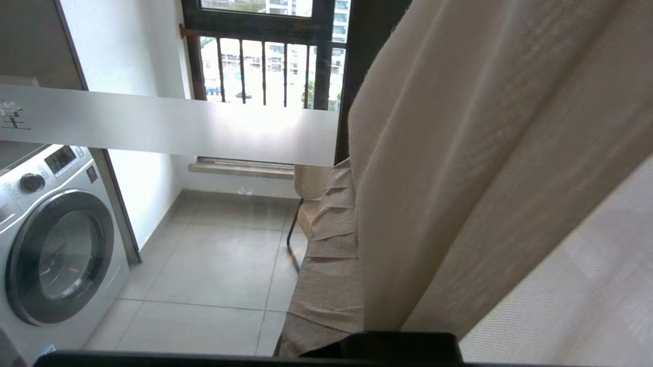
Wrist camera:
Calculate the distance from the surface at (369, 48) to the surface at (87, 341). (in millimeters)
1701

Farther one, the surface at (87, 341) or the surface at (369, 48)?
surface at (87, 341)

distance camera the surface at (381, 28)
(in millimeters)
302

